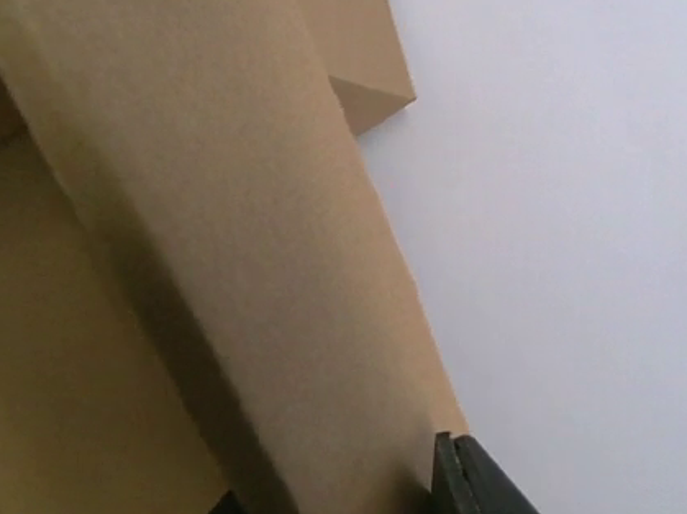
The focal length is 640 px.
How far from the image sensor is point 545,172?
528 millimetres

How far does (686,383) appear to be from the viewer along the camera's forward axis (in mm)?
527

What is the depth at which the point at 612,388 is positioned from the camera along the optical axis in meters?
0.56

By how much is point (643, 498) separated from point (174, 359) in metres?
0.62

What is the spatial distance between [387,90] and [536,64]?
128mm

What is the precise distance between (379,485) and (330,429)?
0.01m

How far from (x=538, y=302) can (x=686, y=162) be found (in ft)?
0.54

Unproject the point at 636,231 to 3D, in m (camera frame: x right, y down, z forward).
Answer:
(0.238, -0.021, 0.509)

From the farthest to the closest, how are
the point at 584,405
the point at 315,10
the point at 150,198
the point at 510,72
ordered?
the point at 584,405 > the point at 510,72 > the point at 315,10 > the point at 150,198

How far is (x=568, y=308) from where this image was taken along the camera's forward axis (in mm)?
552

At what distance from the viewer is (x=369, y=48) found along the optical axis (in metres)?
0.47

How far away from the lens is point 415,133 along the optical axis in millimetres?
566

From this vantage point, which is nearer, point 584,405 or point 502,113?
point 502,113

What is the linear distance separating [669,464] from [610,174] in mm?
264

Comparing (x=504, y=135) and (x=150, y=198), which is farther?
(x=504, y=135)

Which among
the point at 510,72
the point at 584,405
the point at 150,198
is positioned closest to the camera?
the point at 150,198

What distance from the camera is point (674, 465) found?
55.3 centimetres

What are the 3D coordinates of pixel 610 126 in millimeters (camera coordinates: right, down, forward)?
(211, -103, 495)

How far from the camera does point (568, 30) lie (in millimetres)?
489

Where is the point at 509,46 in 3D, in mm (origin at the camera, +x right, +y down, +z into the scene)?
(135, -172, 512)

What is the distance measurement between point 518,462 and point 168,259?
0.62 meters

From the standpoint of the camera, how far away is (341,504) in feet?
0.25
